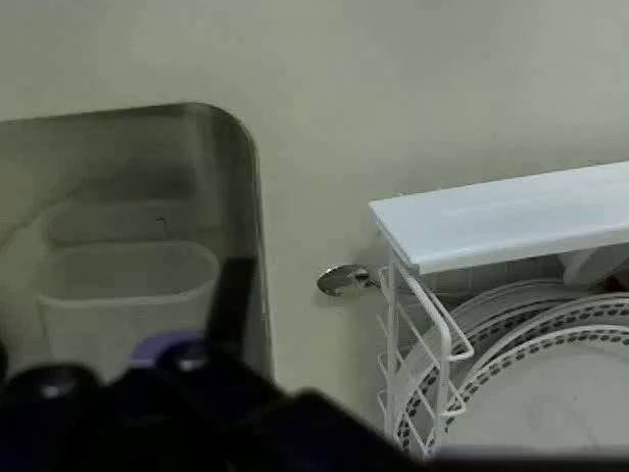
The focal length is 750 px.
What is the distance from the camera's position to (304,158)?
59.6cm

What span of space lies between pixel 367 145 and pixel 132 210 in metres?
0.259

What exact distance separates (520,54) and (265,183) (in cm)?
23.0

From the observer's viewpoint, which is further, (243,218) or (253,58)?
(243,218)

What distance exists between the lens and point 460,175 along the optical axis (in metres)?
0.637

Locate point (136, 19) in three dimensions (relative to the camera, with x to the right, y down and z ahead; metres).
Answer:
(-0.125, -0.151, 0.518)

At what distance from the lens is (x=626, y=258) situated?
2.233 feet

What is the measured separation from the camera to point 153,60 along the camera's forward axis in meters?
0.533

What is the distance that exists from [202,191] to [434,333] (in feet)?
0.965

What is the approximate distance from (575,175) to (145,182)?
1.286 ft

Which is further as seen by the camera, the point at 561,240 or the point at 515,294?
the point at 515,294

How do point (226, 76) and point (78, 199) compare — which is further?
point (78, 199)

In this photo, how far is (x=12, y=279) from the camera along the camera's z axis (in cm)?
73.7

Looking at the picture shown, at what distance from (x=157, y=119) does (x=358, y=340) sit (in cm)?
27.7

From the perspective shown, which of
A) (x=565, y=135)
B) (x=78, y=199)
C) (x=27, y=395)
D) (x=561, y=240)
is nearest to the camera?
(x=27, y=395)

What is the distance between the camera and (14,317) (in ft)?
2.486

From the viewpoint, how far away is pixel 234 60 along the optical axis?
0.547m

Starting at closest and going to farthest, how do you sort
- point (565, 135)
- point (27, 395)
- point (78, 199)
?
point (27, 395) < point (565, 135) < point (78, 199)

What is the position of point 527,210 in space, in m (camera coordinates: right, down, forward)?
(0.160, -0.019, 0.563)

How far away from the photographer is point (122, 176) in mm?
712

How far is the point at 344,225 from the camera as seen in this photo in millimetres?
632

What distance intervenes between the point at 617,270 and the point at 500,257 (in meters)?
0.231

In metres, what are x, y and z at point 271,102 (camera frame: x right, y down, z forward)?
(-0.033, -0.102, 0.569)
